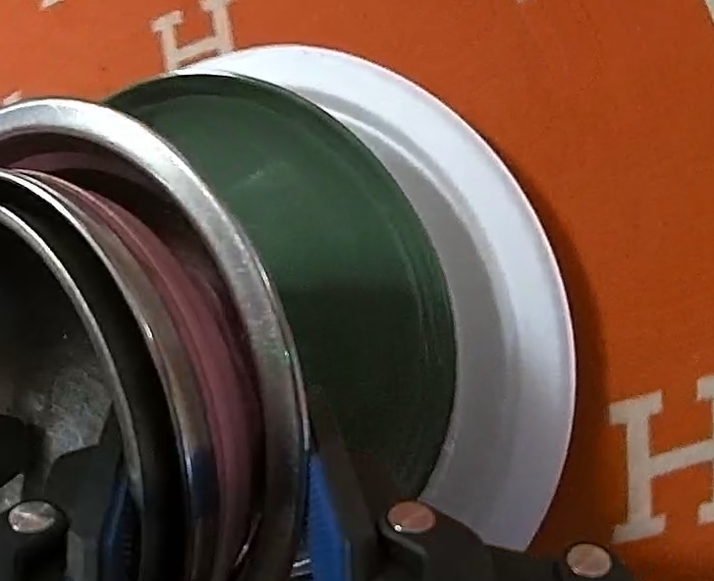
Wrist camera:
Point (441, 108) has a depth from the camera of 6.6 in.
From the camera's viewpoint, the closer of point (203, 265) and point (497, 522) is point (203, 265).
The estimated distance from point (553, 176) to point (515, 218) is 1.0 in.
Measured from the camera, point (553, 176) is 6.9 in away.
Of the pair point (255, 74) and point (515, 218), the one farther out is point (255, 74).
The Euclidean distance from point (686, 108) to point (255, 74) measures 5.6 in.
